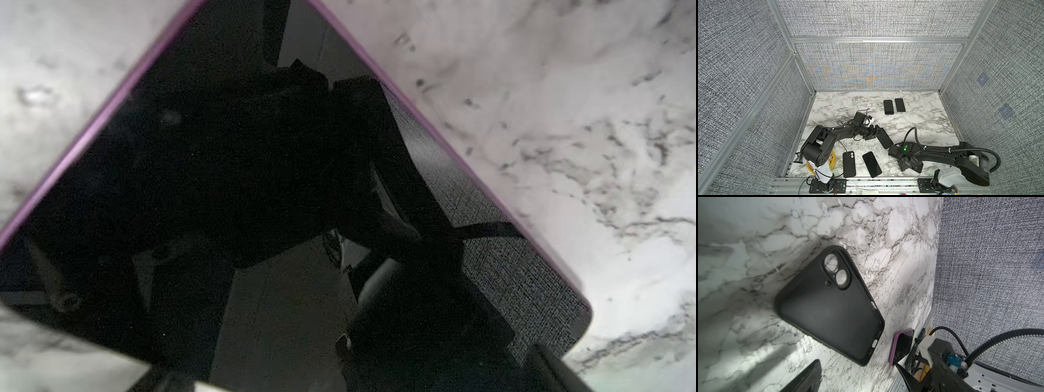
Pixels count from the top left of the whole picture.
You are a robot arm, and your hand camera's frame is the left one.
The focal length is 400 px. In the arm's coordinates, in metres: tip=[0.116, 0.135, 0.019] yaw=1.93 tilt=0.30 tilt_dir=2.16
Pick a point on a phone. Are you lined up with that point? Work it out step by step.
Phone: at (276, 199)
Where the gripper would land: (346, 338)
Error right in the image ≈ -0.015 m
Error up in the image ≈ 0.041 m
Image right, in the arm's axes = (cos(yaw), sin(yaw)) = (cos(1.93), sin(1.93)) = (-0.352, 0.936)
Image up, in the arm's axes = (-sin(yaw), cos(yaw)) = (-0.936, -0.352)
Move = error right × image right + error up × image up = -0.015 × (-0.352, 0.936) + 0.041 × (-0.936, -0.352) = (-0.033, -0.028) m
Goal = tip + move = (0.116, 0.135) + (-0.033, -0.028) = (0.083, 0.107) m
Distance to move = √((-0.033)² + (-0.028)²) = 0.043 m
Lined up (within 0.02 m)? 0.043 ≥ 0.02, so no
